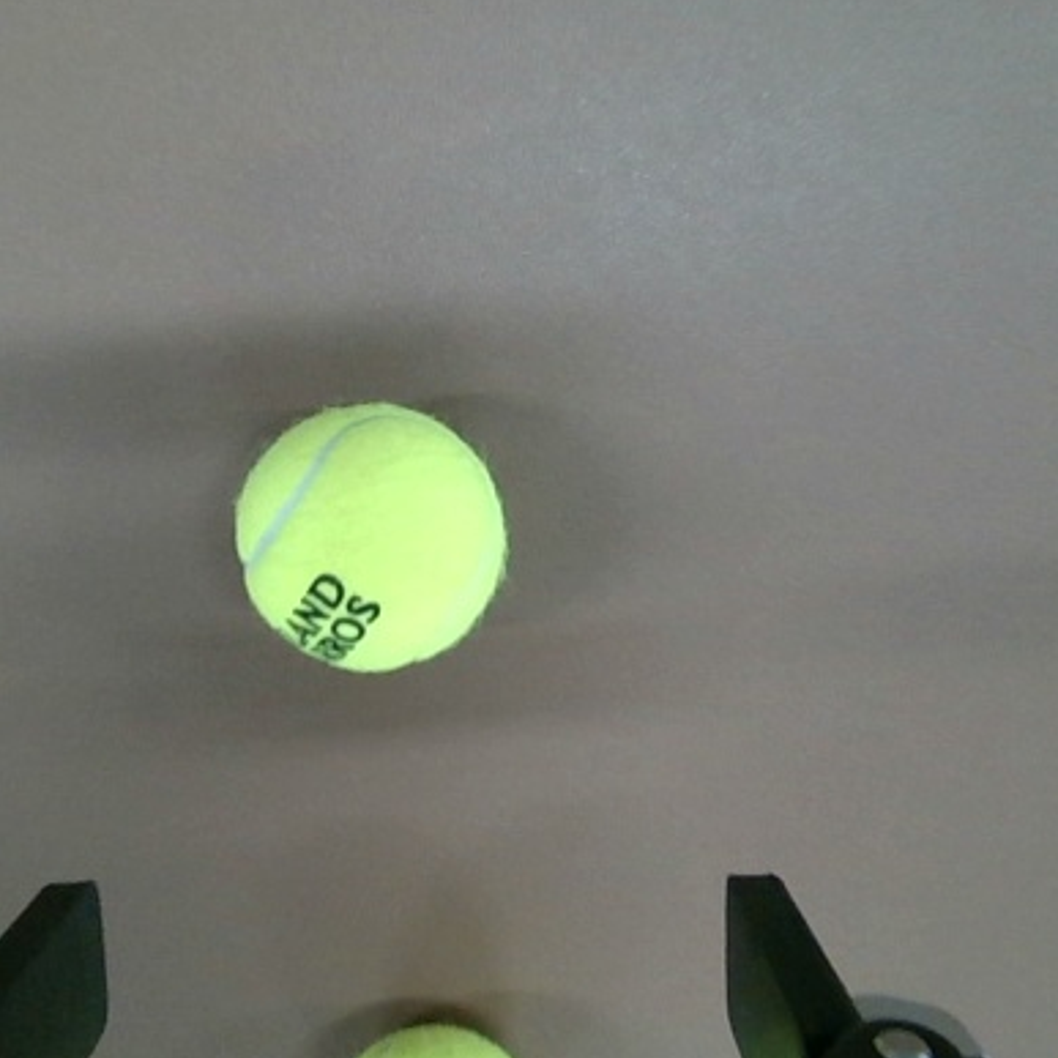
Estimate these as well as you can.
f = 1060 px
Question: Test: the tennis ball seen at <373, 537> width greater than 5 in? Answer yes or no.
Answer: No.

